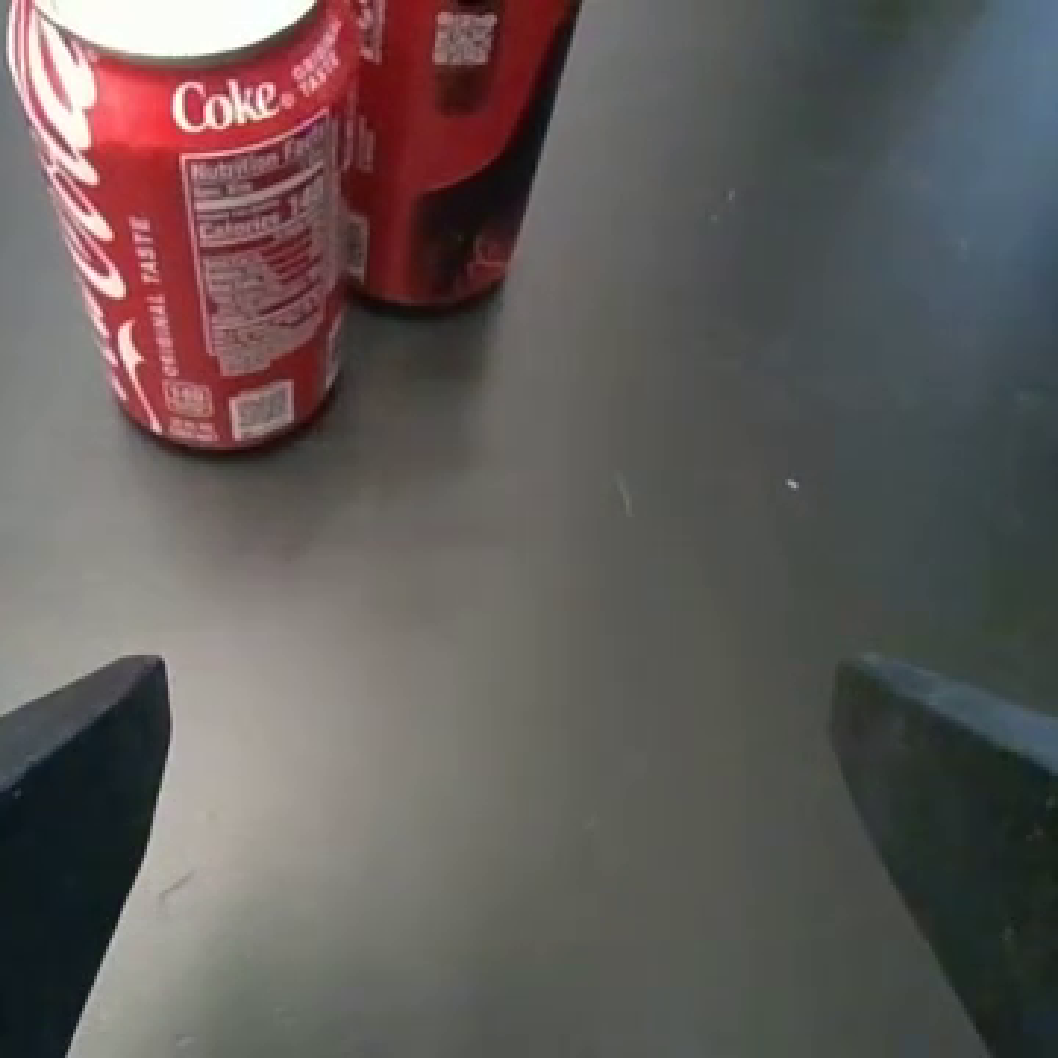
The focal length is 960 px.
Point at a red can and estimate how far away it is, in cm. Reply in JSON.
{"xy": [186, 92], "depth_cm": 16.0}
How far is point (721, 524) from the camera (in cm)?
26.7
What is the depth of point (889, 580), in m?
0.265
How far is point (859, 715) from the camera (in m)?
0.100
